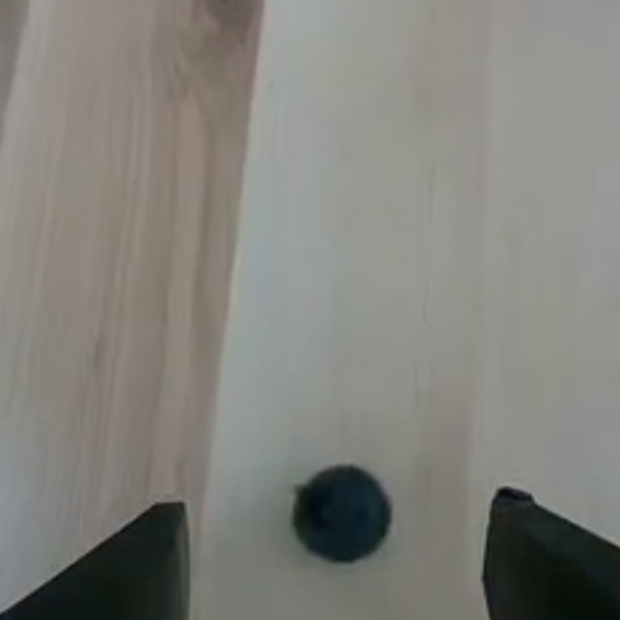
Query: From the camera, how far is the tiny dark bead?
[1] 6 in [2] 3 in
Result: [1]
